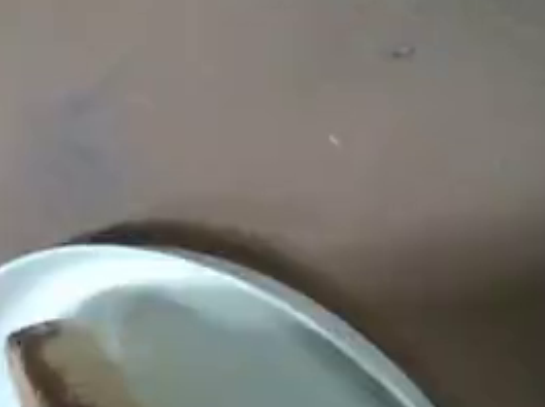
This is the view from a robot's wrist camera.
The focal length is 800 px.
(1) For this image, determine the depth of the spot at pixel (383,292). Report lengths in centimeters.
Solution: Looks like 18.9 centimeters.
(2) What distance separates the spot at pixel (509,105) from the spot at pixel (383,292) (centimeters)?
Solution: It comes to 5.0 centimeters.
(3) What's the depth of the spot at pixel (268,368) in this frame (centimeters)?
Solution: It's roughly 20.3 centimeters from the lens.
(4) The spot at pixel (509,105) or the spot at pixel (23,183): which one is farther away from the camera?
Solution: The spot at pixel (23,183) is the farther one.
